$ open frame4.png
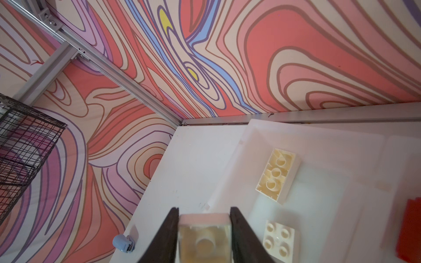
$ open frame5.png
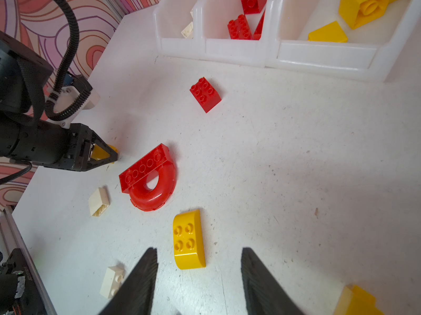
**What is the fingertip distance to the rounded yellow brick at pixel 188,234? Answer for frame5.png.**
5.0 inches

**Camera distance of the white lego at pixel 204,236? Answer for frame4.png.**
3.2 inches

